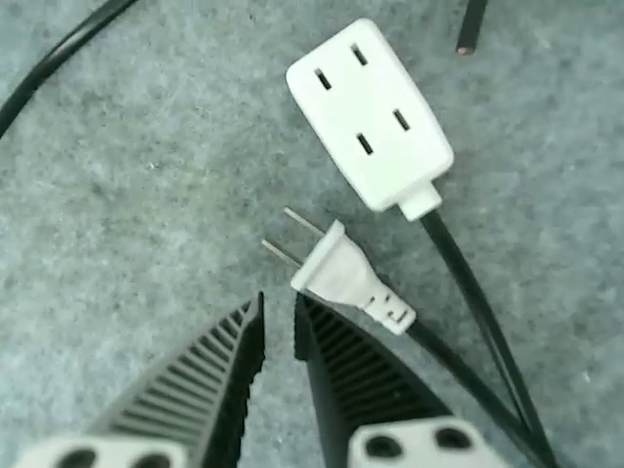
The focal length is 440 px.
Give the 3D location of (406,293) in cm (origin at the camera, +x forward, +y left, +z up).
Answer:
(14.2, -3.1, -1.9)

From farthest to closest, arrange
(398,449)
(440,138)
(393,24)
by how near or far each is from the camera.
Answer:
(393,24), (440,138), (398,449)

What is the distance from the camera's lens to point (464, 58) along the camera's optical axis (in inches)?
5.46

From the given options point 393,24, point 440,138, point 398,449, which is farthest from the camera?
point 393,24

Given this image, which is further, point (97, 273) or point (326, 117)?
point (97, 273)

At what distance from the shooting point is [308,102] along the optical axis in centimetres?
12.5

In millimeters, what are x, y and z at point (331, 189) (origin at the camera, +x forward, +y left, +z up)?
(145, -7, 15)

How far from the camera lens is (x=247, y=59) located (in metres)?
0.149

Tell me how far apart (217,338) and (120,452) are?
0.036 meters

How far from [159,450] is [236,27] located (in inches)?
5.15

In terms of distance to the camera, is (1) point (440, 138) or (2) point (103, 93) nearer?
(1) point (440, 138)

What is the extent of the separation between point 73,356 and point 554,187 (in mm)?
172

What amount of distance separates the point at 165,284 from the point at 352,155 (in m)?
0.080

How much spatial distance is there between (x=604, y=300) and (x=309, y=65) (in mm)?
112

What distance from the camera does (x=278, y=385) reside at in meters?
0.148

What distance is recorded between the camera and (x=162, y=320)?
0.506 ft

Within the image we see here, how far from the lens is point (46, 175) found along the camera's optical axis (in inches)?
6.31

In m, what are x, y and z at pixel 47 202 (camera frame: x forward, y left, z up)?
(0.160, 0.095, 0.012)

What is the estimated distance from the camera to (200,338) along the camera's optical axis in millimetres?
103

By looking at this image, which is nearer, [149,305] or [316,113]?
[316,113]

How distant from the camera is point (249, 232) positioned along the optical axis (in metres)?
0.150

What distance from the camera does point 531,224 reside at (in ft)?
0.447
